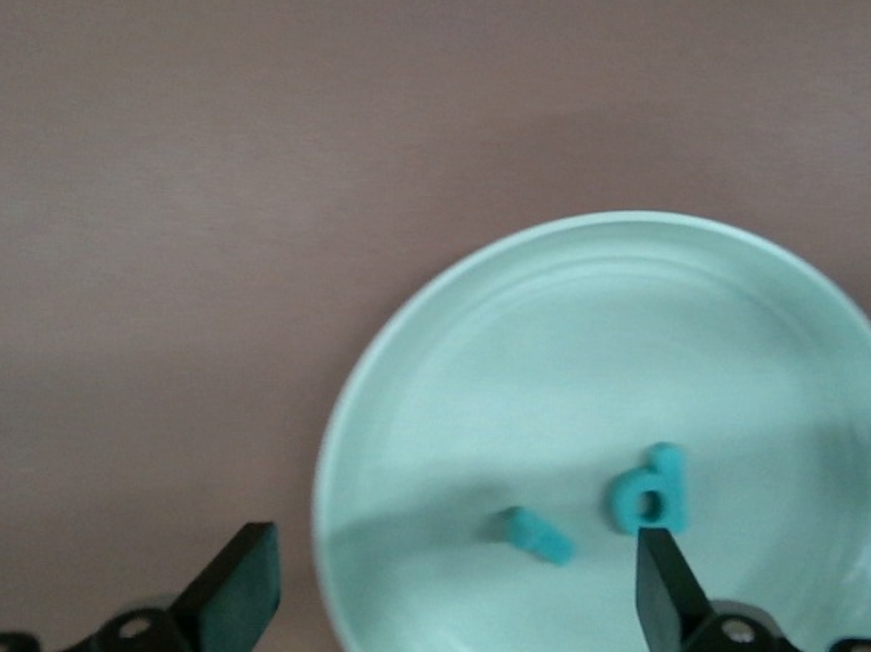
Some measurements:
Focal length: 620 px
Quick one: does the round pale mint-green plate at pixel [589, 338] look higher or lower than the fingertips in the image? higher
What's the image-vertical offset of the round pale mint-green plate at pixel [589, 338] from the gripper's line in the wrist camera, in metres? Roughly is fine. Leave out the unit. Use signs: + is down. -0.05
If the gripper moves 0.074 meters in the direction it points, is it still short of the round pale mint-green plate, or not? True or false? false
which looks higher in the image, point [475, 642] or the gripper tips the gripper tips
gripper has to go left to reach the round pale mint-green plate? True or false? false
